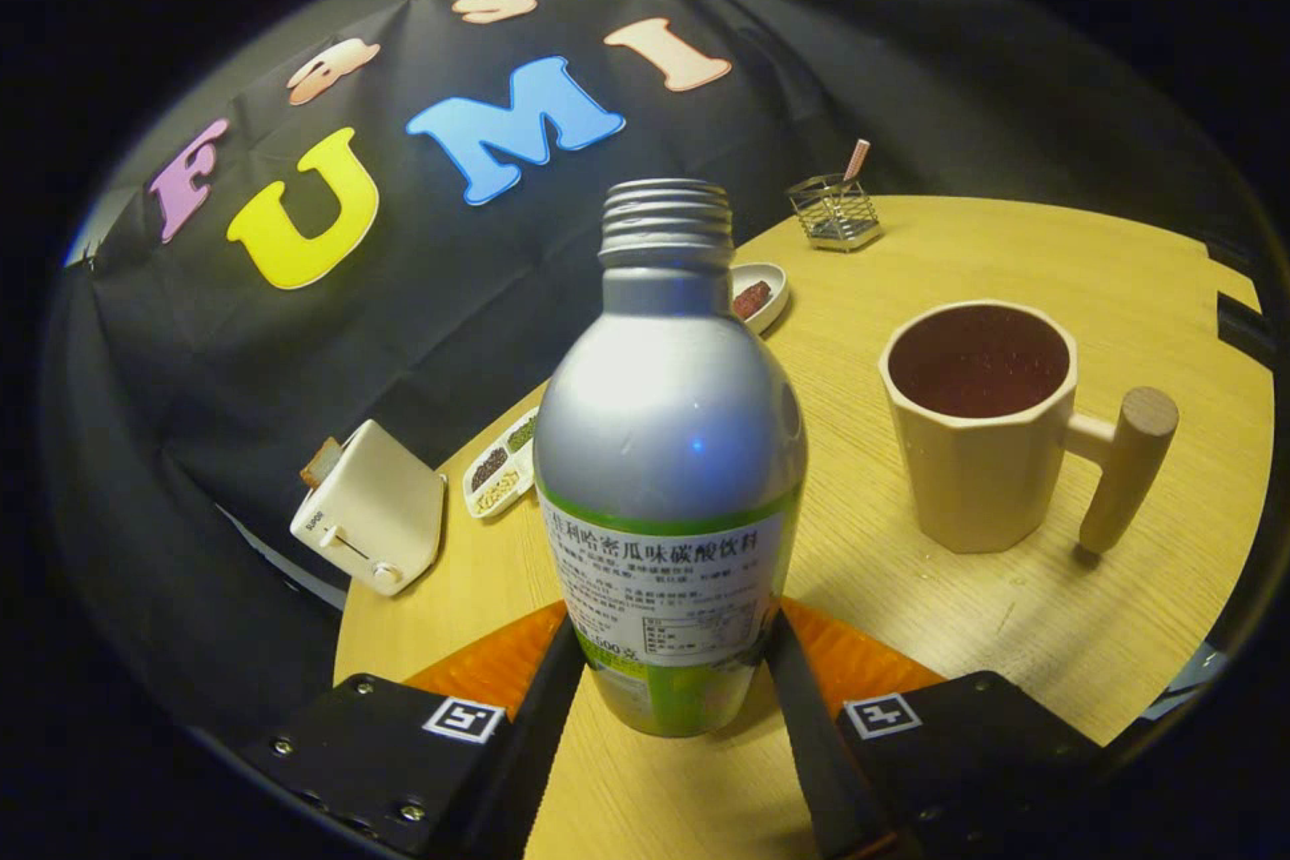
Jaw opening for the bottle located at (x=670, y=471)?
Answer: Approximately 0.057 m
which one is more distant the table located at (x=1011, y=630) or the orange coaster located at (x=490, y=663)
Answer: The table
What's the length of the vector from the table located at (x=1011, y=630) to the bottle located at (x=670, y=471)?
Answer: Approximately 0.199 m
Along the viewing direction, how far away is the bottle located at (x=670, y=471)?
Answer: Approximately 0.076 m
